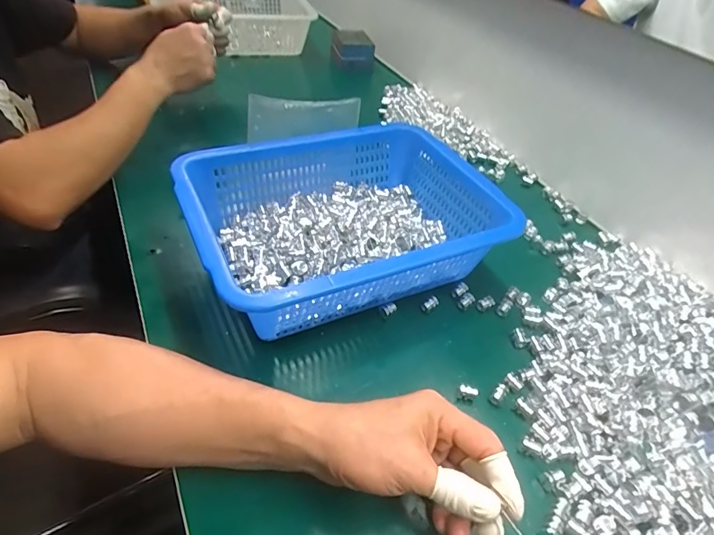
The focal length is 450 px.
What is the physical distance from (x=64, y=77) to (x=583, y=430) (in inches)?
34.32

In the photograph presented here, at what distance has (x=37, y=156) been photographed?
1.516 feet

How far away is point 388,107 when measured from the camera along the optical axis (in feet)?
2.626

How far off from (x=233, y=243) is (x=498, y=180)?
411 mm

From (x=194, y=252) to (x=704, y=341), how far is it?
1.655ft

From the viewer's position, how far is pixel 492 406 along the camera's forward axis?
395 millimetres

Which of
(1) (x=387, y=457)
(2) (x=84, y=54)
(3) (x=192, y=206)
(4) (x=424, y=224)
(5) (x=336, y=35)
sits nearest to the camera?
(1) (x=387, y=457)

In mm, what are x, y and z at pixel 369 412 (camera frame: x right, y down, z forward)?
(8, 98, 304)

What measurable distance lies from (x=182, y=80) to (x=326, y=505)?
0.520m

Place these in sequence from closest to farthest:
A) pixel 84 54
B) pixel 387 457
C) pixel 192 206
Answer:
pixel 387 457 < pixel 192 206 < pixel 84 54

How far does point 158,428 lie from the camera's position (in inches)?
11.94

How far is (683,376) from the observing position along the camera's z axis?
1.264 feet

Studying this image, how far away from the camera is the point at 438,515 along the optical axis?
0.301 metres

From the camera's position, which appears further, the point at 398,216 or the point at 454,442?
the point at 398,216

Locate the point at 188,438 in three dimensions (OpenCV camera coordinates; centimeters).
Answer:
(-11.4, 11.7, 30.6)

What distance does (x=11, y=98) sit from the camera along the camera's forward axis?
0.597m

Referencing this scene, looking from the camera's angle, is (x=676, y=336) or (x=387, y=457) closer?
(x=387, y=457)

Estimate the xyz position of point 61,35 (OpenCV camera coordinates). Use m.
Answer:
(-0.429, -0.337, 0.652)

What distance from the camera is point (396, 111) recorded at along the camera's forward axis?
0.792m

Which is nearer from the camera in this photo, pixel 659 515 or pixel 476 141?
pixel 659 515

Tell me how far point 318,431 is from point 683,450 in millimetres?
286

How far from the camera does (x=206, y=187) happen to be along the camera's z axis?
1.554 feet

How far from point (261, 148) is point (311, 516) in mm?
351
